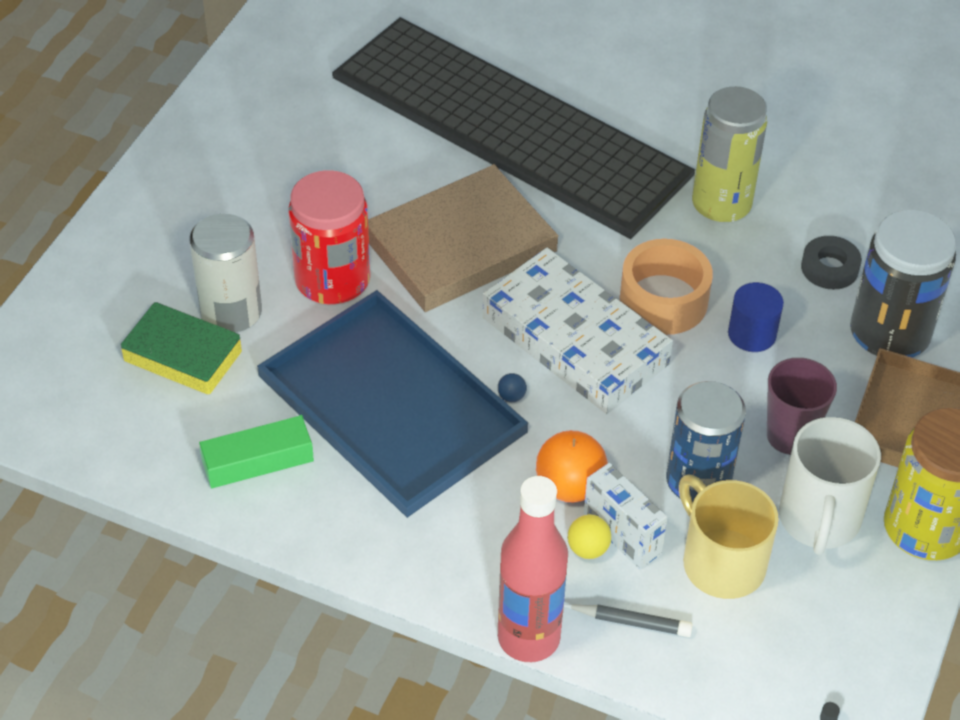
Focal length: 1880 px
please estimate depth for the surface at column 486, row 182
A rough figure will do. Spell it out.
Seven feet
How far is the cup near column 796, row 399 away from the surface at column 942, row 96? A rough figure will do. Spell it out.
Two feet
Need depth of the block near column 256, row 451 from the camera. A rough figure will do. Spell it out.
Six feet
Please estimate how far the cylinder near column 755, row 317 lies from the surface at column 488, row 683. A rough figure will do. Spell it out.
Three feet
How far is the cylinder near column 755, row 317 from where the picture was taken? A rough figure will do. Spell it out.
Six feet
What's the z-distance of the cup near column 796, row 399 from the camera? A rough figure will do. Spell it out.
Six feet
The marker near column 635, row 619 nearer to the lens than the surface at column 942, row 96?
Yes
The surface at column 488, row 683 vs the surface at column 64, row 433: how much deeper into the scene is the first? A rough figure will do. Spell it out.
Two feet
